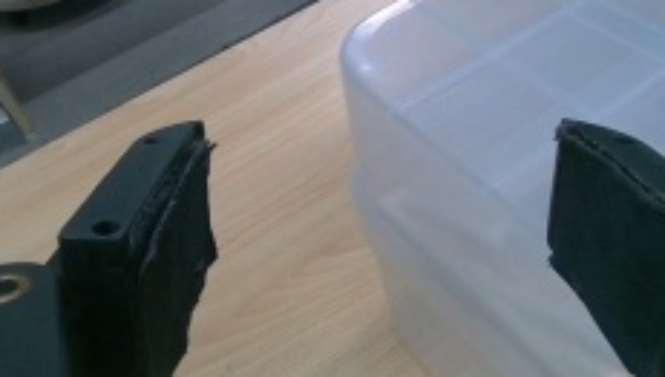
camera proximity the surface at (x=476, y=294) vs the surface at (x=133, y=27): surface at (x=476, y=294)
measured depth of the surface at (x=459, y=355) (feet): 0.9
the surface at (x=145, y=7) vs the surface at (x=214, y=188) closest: surface at (x=214, y=188)
